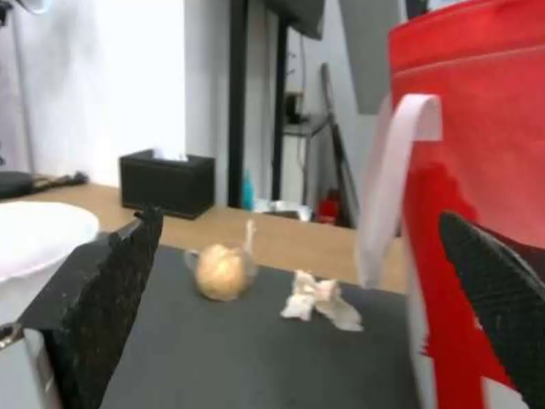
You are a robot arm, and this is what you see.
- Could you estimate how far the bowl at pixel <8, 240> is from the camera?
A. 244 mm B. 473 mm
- B
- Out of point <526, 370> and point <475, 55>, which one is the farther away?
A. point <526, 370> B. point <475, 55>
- B
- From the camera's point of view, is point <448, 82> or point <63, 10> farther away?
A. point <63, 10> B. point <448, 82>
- A
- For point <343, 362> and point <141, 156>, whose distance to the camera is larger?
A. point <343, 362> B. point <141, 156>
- B
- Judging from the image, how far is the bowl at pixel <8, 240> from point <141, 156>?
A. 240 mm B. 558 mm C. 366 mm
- C
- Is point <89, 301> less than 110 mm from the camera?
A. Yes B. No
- A
